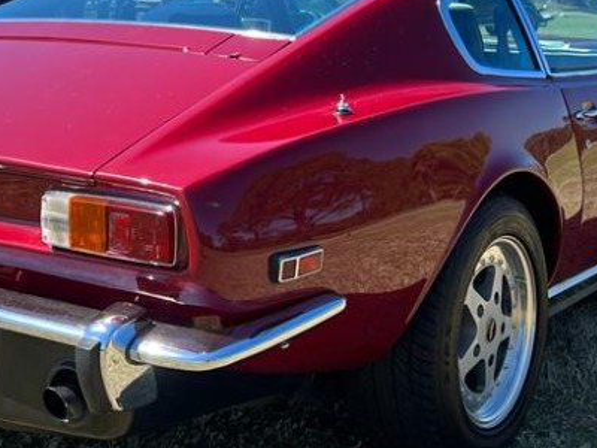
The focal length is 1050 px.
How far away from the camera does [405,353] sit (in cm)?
257

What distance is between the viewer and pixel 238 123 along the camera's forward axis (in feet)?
7.37

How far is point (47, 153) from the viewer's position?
7.08 ft

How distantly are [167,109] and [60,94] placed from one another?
0.33m

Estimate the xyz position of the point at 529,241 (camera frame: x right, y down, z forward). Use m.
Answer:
(0.62, 0.04, 2.90)

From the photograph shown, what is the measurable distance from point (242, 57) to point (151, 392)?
0.86 meters

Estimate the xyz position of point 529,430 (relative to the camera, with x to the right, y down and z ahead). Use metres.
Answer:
(0.65, 0.58, 3.11)

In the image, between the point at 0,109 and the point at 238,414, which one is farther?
the point at 238,414

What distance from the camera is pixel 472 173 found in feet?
8.64

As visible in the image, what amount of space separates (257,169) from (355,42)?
66 cm

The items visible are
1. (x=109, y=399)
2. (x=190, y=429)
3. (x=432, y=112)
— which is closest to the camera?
(x=109, y=399)

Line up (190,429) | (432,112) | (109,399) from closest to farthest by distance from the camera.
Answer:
(109,399) < (432,112) < (190,429)

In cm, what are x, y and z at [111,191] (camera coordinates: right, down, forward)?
(-37, -6, 206)

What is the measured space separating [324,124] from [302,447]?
107 cm

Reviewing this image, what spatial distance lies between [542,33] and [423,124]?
43.4 inches

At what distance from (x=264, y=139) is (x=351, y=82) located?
1.45ft

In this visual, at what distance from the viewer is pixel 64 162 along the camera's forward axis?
2.11m

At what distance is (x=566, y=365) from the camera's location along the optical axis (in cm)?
358

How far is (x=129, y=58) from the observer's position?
261cm

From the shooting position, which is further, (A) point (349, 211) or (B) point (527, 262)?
(B) point (527, 262)

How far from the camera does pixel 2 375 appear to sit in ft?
7.18

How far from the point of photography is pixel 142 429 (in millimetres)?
2133
